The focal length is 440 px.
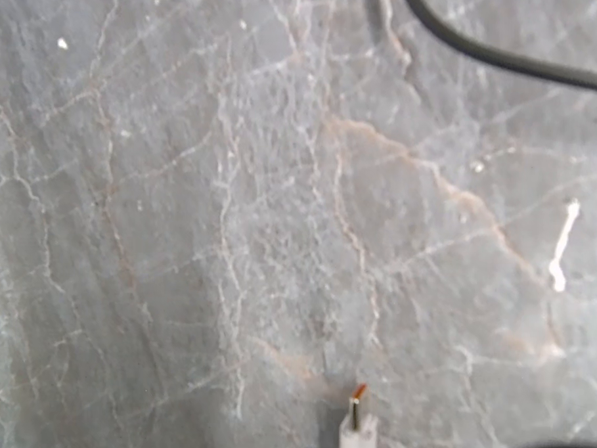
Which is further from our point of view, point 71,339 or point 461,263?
point 71,339

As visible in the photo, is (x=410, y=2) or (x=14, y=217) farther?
(x=14, y=217)

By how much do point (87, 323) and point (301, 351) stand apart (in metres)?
0.058

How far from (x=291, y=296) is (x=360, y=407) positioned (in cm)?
2.7

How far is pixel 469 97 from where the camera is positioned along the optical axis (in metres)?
0.090

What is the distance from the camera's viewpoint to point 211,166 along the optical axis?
104 millimetres

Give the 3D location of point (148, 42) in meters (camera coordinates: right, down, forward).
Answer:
(-0.036, -0.040, 0.109)

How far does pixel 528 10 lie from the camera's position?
3.44 inches

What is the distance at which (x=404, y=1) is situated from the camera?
3.67 inches

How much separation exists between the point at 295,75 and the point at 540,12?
4.7cm

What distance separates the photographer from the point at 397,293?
92 mm

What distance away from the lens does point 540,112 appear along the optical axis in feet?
0.283

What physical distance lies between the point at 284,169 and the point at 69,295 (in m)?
0.066

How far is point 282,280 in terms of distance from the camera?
0.325ft

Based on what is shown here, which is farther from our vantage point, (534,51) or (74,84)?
(74,84)

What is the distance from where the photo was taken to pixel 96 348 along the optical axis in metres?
0.112

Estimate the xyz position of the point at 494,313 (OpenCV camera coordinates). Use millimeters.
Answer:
(39, 17, 87)

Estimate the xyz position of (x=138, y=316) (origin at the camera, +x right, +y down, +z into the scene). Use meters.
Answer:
(-0.041, 0.022, 0.108)

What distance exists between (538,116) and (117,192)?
0.309 feet

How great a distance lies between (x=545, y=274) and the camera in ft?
0.279
